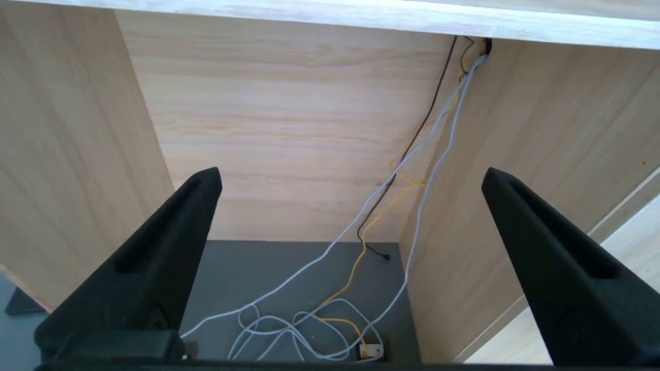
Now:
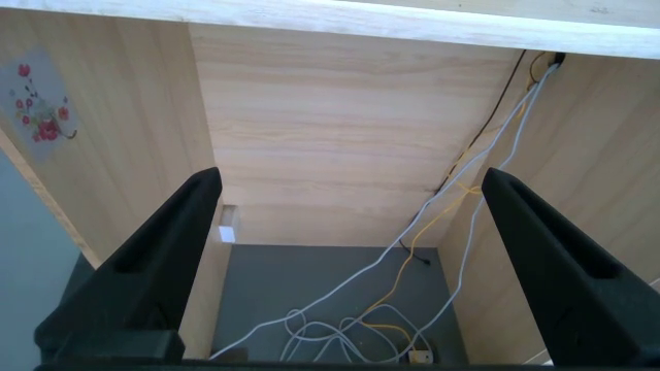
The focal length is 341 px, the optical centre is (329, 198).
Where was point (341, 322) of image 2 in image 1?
[295, 316]
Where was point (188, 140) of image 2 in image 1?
[120, 132]
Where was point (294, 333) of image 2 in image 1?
[246, 326]
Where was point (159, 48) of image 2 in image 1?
[73, 40]
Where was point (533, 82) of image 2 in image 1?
[464, 74]
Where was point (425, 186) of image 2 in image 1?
[376, 179]
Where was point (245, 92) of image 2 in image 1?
[183, 85]
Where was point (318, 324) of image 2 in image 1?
[271, 318]
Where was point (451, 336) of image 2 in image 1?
[404, 330]
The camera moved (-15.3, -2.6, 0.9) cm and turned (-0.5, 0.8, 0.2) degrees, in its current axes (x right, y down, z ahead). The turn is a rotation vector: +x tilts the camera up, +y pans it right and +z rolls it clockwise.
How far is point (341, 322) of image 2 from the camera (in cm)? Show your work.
Same point in image 1: (295, 316)
Lens distortion: small
Corrected for the turn = (295, 316) rotated by (0.5, -0.8, -0.2) degrees = (291, 313)
Shift in x = 291 - 341 = -50 px
Pixels from centre = 291 - 329 = -38 px
Depth = (focal length * move right - pixels from centre * move ahead) / shift = (341 * (-15.3) - (-38) * 0.9) / (-50) = (-5217.3 - (-34.2)) / (-50) = -5183.1 / (-50) = 103.7 cm
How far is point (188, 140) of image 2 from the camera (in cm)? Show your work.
Same point in image 1: (120, 132)
Lens distortion: small
Corrected for the turn = (120, 132) rotated by (0.5, -0.8, -0.2) degrees = (113, 129)
Shift in x = 113 - 188 = -75 px
Pixels from centre = 113 - 329 = -216 px
Depth = (focal length * move right - pixels from centre * move ahead) / shift = (341 * (-15.3) - (-216) * 0.9) / (-75) = (-5217.3 - (-194.4)) / (-75) = -5022.9 / (-75) = 67.0 cm
